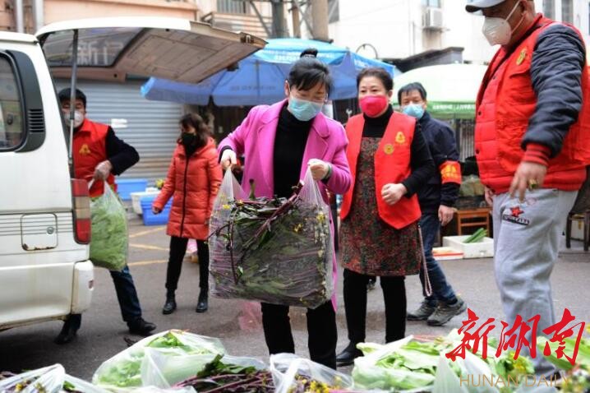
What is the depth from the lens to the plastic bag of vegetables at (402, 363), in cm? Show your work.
Edges: (354, 362), (436, 368)
Physical size across the line of sight: about 34.1 cm
Size in the image = sqrt((436 - 354)^2 + (368 - 362)^2) = 82 px
Focal length: about 540 px
Distance = focal length * physical size / size in the image = 540 * 34.1 / 82 = 224.6 cm
